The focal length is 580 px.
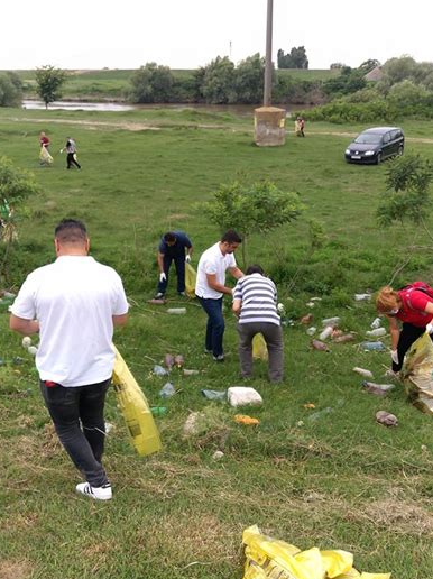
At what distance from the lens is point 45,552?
9.97ft

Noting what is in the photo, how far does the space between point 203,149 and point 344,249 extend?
14.3m

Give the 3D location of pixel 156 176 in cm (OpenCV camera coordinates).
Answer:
(-190, -357, 1820)

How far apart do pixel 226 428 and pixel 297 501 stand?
1.01m

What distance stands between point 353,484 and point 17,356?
13.2ft

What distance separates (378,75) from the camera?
66.5 metres

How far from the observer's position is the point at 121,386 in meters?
3.96

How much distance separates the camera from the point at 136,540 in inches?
124

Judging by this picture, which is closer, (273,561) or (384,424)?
(273,561)

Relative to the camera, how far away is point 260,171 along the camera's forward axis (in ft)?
64.0

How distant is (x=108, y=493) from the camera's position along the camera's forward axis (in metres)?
3.56

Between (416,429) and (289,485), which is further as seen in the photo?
(416,429)

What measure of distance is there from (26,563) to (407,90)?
4624 cm

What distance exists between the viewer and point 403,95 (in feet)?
140

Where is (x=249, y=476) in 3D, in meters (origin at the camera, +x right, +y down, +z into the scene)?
(0.23, 1.28, 3.96)

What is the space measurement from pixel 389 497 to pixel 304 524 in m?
0.70

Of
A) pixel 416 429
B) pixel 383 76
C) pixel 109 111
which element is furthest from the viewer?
pixel 383 76

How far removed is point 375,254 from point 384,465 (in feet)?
22.1

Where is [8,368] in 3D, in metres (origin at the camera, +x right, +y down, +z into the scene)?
(-2.02, 0.77, 5.63)

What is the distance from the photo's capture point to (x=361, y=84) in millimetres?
63545

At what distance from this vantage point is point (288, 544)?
3.02 meters

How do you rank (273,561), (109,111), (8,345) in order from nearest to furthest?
(273,561), (8,345), (109,111)

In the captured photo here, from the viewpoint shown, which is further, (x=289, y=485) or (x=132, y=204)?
(x=132, y=204)
